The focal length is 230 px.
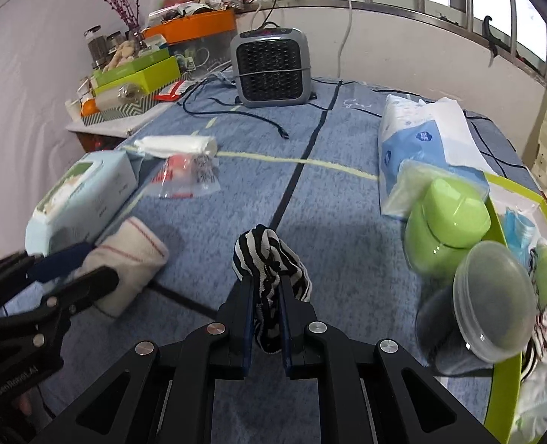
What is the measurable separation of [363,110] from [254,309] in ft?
1.093

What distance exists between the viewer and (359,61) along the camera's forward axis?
1.625 ft

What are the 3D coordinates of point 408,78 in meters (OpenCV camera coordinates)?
(0.364, -0.382, 0.454)

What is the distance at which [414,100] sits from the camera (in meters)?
0.354

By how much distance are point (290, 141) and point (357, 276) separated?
17.7 cm

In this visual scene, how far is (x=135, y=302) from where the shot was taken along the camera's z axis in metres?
0.145

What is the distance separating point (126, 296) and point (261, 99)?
0.322 meters

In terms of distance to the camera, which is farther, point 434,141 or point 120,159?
point 120,159

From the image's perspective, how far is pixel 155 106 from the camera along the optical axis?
461 millimetres

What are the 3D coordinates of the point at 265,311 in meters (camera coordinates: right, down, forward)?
(-0.004, 0.043, 0.108)

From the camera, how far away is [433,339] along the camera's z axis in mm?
101

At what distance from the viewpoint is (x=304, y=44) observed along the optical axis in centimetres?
26.2

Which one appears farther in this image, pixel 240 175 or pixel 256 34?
pixel 256 34

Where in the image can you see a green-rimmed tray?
[507,405]

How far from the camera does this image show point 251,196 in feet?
0.680

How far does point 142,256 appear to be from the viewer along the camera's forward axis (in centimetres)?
13.6

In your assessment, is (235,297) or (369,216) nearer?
(235,297)

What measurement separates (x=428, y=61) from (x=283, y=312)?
0.668m
